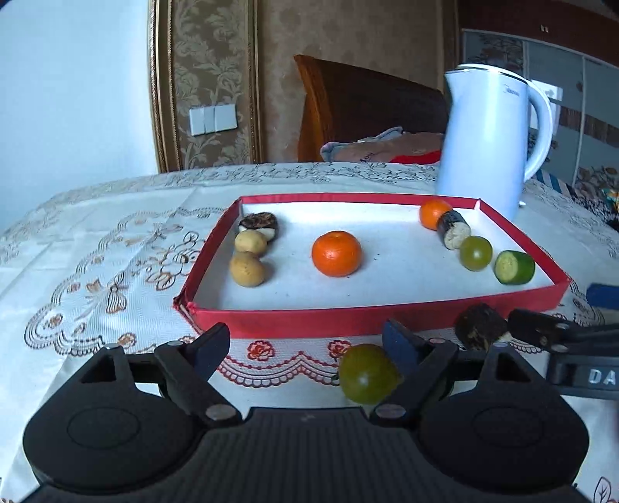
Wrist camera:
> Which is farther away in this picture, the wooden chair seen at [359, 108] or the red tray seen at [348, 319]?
wooden chair
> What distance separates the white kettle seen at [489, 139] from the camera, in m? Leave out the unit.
0.329
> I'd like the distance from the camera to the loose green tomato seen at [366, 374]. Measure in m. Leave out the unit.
0.139
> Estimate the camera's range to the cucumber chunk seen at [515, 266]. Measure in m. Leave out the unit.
0.218
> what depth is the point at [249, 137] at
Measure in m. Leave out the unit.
1.006
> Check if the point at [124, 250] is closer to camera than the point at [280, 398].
No.
